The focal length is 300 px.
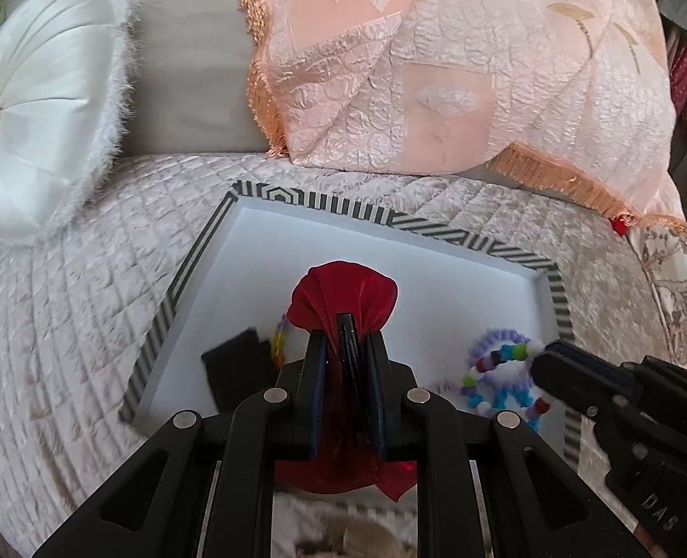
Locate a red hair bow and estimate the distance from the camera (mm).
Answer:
(343, 294), 128 mm

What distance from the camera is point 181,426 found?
2.50 inches

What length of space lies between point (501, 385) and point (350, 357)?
0.167 metres

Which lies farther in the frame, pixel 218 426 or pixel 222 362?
pixel 222 362

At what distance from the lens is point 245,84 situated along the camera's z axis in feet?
0.952

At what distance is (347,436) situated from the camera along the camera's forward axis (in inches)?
4.11

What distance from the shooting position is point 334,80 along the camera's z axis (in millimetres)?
259

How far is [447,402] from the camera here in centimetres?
7.6

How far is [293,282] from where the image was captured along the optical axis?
241 mm

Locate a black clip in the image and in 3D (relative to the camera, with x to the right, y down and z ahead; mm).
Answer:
(348,346), at (2, 26, 111)

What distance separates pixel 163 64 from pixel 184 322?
1.062ft

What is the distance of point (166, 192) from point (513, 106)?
1.356 ft

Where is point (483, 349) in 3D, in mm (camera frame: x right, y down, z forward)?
(117, 60, 224)

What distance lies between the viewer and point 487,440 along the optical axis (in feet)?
0.214

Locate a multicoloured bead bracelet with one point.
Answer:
(501, 356)

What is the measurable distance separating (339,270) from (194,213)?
0.221 metres

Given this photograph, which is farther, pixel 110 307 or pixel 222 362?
pixel 110 307

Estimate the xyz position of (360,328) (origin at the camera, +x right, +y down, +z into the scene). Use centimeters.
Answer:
(0.7, 2.0, 11.9)

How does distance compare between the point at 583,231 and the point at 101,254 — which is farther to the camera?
the point at 583,231

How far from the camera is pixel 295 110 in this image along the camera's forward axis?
28.9 cm
